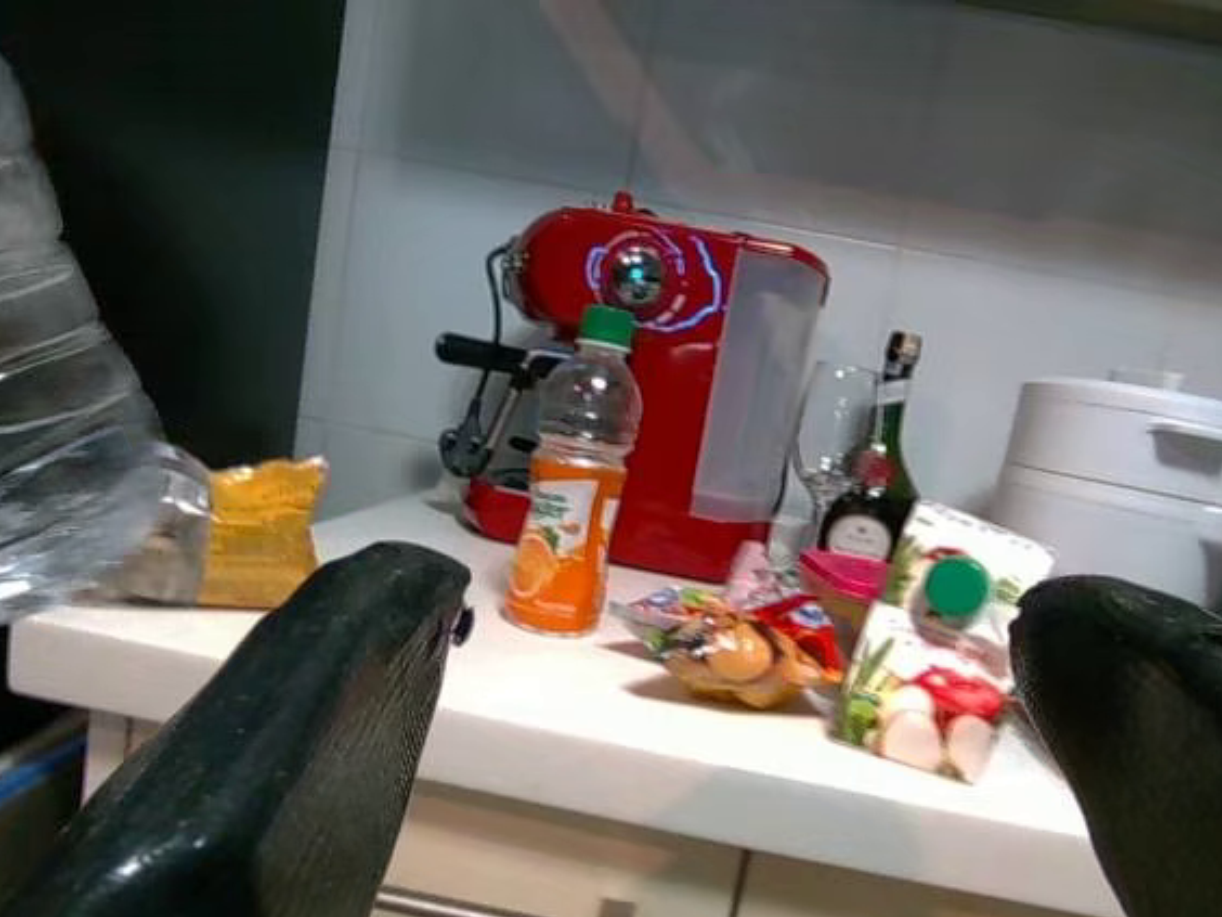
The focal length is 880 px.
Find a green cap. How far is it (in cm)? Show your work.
Pixel: (607, 326)
Endpoints: (581, 320), (631, 333)
Apparent size = sqrt((631 - 581)^2 + (333 - 320)^2) = 52 px
Actual size ≈ 3.0 cm
Depth = focal length * actual size / apparent size = 880 * 3.0 / 52 = 50.8 cm
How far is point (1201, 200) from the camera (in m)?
0.873
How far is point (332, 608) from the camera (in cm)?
7.6
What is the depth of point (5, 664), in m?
0.402
